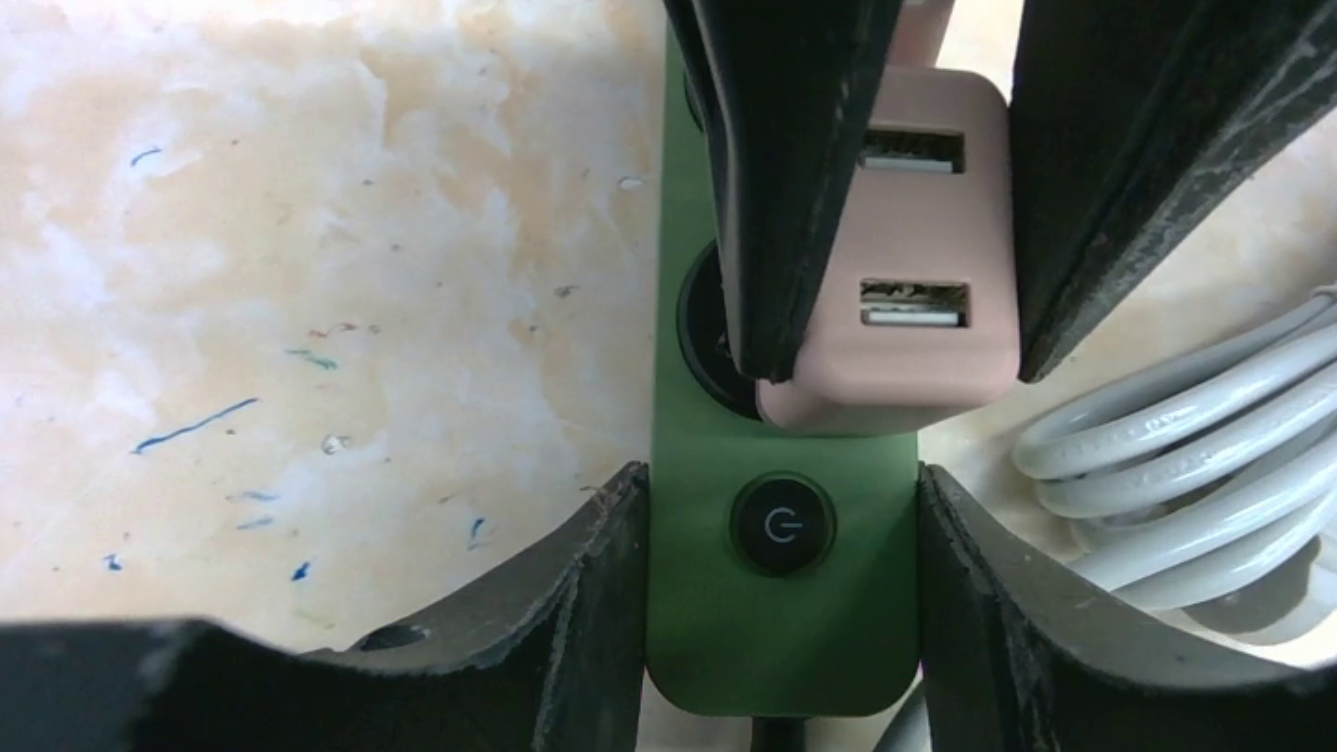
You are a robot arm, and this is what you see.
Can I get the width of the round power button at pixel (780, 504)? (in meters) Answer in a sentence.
For the round power button at pixel (780, 504), the width is 0.016 meters.

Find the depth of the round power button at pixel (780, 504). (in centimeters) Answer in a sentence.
The round power button at pixel (780, 504) lies at roughly 13.0 centimeters from the camera.

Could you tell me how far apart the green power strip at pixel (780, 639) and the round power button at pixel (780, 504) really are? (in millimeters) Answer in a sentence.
Between the green power strip at pixel (780, 639) and the round power button at pixel (780, 504), the distance is 21 millimeters.

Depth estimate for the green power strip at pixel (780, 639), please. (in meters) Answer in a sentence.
The green power strip at pixel (780, 639) appears at a camera distance of 0.127 meters.

